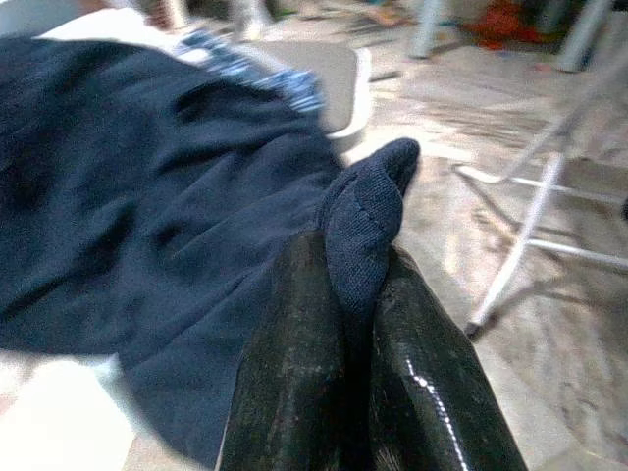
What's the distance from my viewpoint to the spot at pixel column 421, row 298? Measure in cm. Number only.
6.5
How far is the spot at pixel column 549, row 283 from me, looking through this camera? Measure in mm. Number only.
1003
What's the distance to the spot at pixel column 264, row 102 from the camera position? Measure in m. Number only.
0.290
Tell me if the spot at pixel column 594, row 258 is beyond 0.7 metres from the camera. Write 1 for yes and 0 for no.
1
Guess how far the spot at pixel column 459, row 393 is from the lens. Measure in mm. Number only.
55
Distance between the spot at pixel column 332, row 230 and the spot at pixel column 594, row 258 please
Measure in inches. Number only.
40.0
